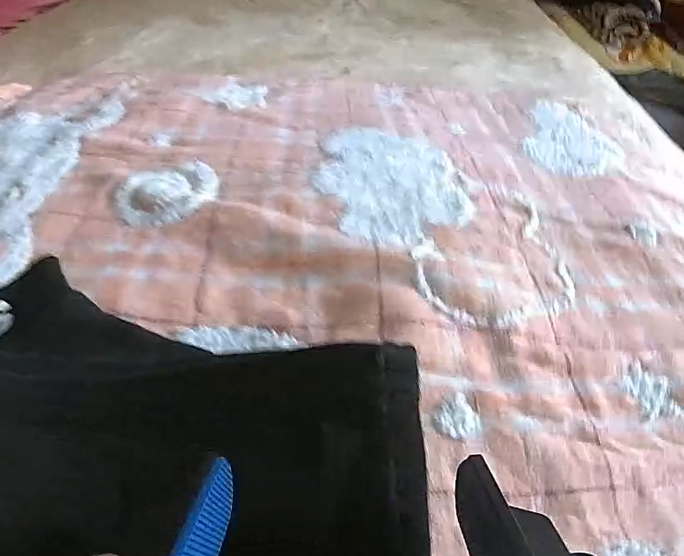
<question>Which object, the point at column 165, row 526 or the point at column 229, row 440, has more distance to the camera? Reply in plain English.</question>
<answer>My answer is the point at column 229, row 440.</answer>
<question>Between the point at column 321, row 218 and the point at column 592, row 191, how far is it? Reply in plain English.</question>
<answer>Roughly 19.4 cm.</answer>
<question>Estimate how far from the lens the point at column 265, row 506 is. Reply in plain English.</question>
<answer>Close to 13.2 cm.</answer>
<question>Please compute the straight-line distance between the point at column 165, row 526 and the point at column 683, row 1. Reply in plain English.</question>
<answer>Around 155.8 cm.</answer>
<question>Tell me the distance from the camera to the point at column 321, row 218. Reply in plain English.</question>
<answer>It's 27.1 cm away.</answer>
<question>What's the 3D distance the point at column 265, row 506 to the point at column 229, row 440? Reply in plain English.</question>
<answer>Close to 2.7 cm.</answer>
